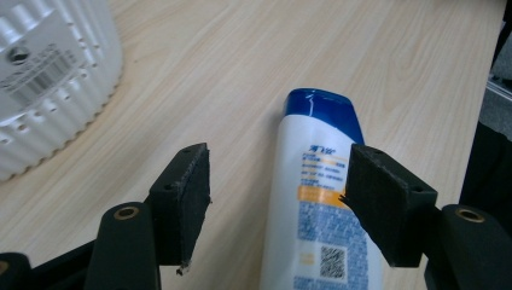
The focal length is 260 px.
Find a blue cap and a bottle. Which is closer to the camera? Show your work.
Blue cap: pixel (323, 105), depth ≈ 15.5 cm
Bottle: pixel (320, 253), depth ≈ 11.8 cm
Comparison: 11.8 < 15.5
Closer: bottle
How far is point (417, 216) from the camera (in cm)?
6.9
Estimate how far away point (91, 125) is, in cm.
16.7
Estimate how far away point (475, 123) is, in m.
0.213
